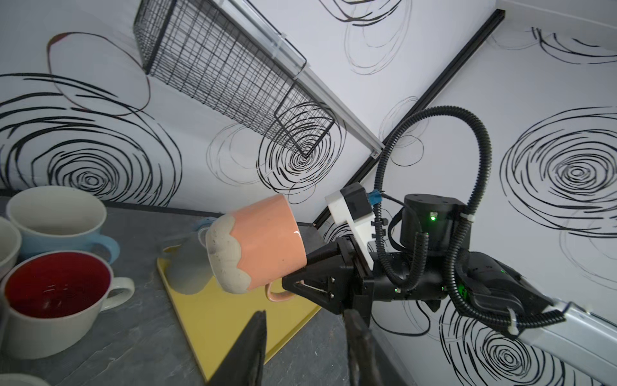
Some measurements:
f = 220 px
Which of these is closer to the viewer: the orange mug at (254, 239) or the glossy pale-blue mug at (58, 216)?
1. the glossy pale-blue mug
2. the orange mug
2
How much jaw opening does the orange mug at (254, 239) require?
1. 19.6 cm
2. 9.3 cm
2
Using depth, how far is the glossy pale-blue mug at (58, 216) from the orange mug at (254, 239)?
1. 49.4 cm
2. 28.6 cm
2
